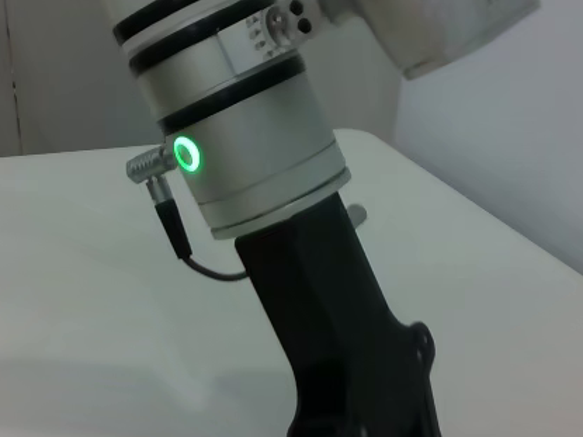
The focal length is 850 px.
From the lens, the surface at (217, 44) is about 29 cm away.
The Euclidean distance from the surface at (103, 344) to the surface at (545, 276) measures 32 cm.
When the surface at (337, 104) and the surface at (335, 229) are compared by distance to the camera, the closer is the surface at (335, 229).
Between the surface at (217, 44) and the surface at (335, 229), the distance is 8 cm.
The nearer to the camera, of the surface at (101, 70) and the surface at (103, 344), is the surface at (103, 344).
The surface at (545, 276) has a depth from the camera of 63 cm.
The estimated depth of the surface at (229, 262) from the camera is 61 cm.
